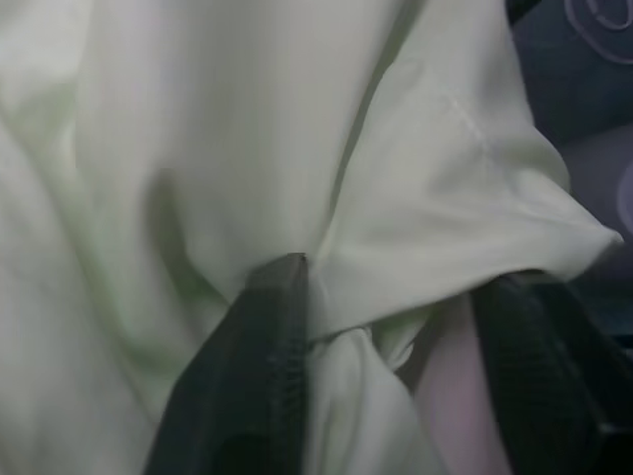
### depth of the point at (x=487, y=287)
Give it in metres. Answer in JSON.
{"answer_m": 0.094}

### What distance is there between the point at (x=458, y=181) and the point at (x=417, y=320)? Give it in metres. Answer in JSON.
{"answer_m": 0.027}

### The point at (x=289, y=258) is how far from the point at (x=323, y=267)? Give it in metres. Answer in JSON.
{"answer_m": 0.007}

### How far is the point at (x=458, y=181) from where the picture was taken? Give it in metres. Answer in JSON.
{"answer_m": 0.094}

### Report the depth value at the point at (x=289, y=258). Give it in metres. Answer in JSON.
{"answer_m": 0.096}

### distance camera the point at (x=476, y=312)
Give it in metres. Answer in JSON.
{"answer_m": 0.094}

